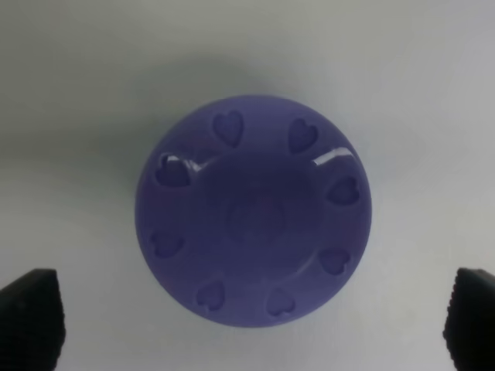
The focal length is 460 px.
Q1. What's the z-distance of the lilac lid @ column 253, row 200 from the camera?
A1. 5.8 inches

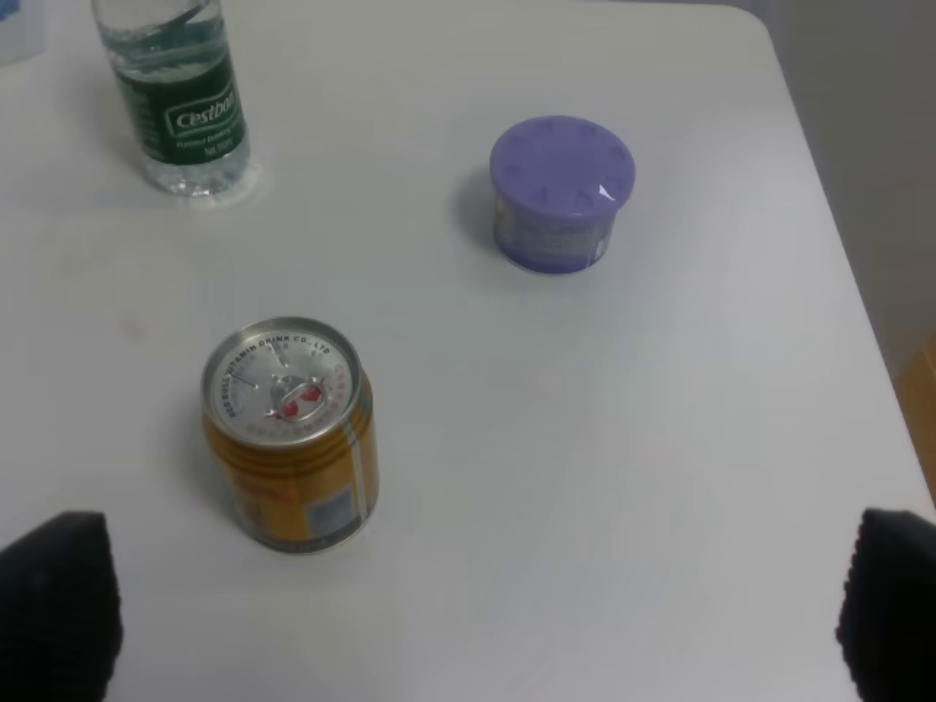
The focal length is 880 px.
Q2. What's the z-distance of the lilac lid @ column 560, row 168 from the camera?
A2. 18.0 inches

